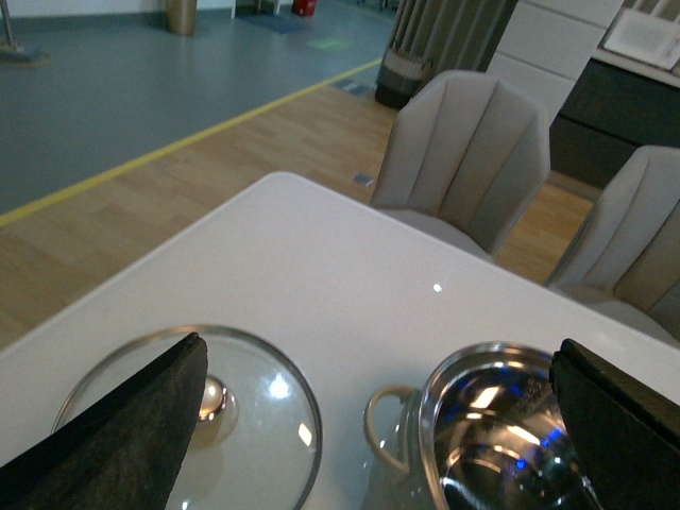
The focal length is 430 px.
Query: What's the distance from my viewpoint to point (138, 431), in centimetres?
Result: 7.2 cm
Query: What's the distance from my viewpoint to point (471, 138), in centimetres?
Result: 132.5 cm
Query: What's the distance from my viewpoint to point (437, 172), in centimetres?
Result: 139.1 cm
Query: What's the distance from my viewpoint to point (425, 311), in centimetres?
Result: 62.6 cm
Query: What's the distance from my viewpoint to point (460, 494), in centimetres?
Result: 36.8 cm
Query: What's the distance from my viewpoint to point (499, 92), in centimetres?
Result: 124.8 cm
